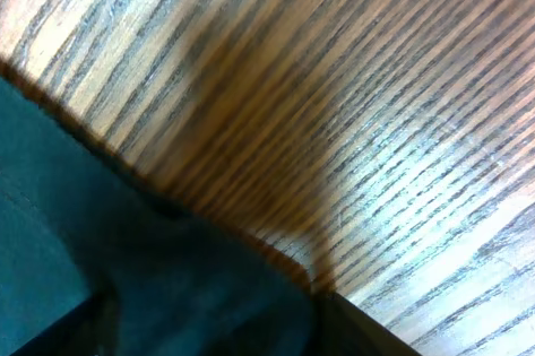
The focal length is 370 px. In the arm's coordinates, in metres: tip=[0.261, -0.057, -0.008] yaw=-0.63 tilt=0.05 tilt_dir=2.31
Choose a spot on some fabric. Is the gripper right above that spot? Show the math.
Fabric: pixel (9, 229)
Going straight down, the gripper lands at: (215, 311)
Gap right in the picture ≈ -0.051 m
Gap up in the picture ≈ 0.022 m
Picture right, in the arm's axes = (cos(yaw), sin(yaw)) = (cos(-0.63), sin(-0.63)) = (0.808, -0.589)
Picture up, in the arm's axes = (-sin(yaw), cos(yaw)) = (0.589, 0.808)
Move = gap right × picture right + gap up × picture up = -0.051 × (0.808, -0.589) + 0.022 × (0.589, 0.808) = (-0.028, 0.048) m
New position = tip + move = (0.261, -0.057) + (-0.028, 0.048) = (0.233, -0.009) m
Length of the move = √((-0.028)² + 0.048²) = 0.056 m
Lined up (within 0.02 m)? 0.056 ≥ 0.02, so no
